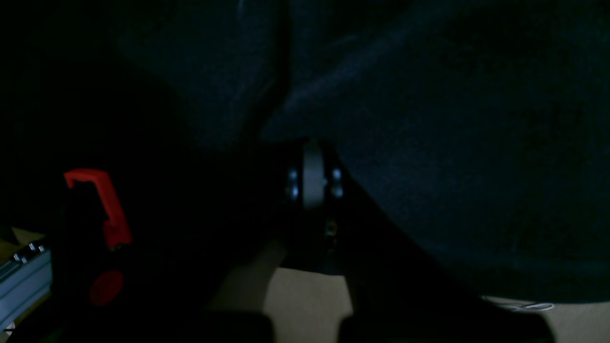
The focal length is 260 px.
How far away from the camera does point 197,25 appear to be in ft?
0.35

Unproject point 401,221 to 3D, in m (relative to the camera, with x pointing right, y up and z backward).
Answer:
(0.041, -0.021, -0.116)

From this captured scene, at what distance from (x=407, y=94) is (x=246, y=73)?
0.07 meters

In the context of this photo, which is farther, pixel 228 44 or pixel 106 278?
pixel 106 278

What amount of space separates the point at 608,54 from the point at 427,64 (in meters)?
0.05

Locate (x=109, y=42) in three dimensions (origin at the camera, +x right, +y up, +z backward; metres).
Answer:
(-0.101, 0.067, -0.129)

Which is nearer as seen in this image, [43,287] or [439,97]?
[439,97]

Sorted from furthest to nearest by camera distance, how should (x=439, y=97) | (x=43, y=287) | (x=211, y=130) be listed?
(x=43, y=287) → (x=211, y=130) → (x=439, y=97)

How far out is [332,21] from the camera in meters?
0.09

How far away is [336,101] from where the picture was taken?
0.10 m

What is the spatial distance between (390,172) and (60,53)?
18.9 cm

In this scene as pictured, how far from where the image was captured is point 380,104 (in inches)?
3.90

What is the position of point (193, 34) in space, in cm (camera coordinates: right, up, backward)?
(-5.0, 6.0, -11.0)

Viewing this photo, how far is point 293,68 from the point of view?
10.2cm

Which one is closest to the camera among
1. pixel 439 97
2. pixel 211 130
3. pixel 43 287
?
pixel 439 97

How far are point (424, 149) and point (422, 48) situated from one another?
0.04m

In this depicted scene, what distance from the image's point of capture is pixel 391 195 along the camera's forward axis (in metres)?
0.11

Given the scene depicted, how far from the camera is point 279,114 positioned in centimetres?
11.5

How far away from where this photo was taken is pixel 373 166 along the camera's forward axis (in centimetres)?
11.0

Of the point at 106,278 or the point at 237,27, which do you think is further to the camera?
the point at 106,278

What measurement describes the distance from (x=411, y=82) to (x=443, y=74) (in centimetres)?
1.0

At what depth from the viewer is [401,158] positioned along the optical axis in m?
0.10

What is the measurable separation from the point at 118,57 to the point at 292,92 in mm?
97
